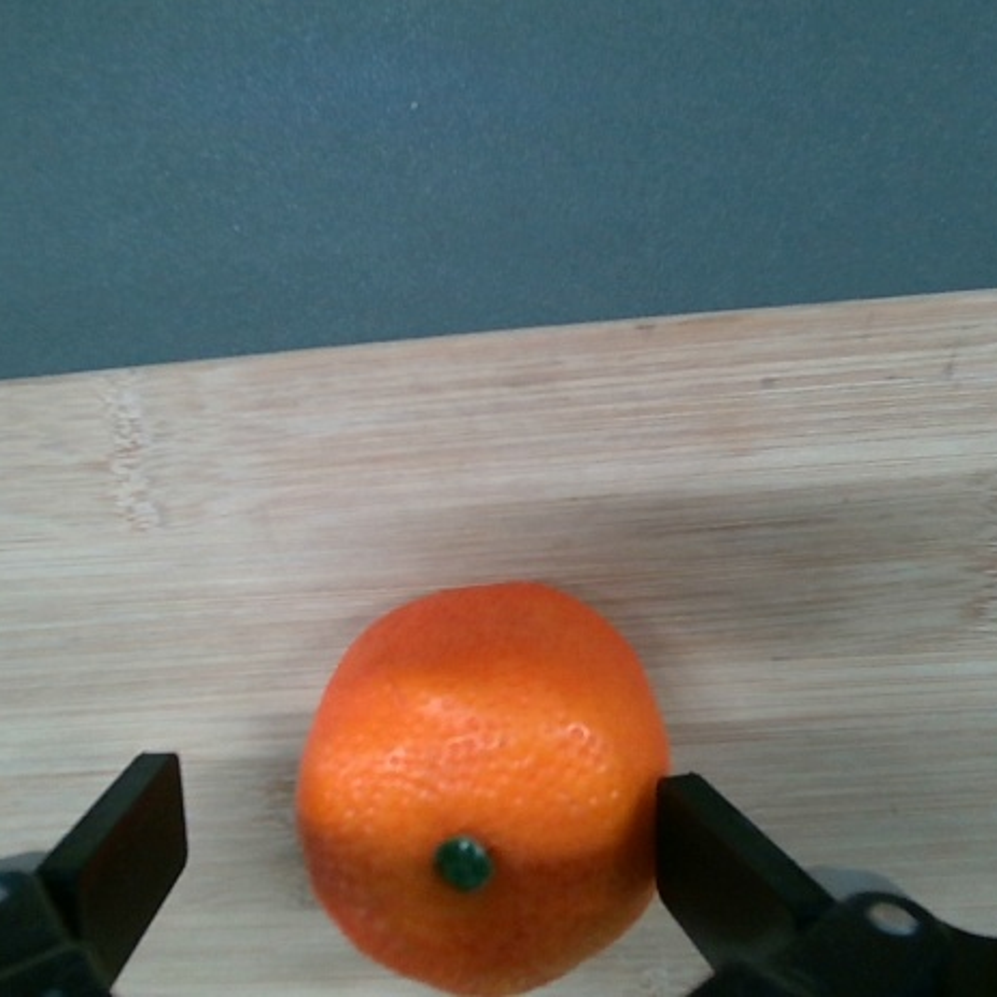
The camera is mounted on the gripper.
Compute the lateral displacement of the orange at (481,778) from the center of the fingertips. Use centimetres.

right 1.0 centimeters

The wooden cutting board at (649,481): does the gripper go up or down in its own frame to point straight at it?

up

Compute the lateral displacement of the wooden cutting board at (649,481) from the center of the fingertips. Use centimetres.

right 4.5 centimeters

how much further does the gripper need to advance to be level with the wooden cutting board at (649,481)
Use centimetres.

1.5 centimeters

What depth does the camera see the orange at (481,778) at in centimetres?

12.8 centimeters

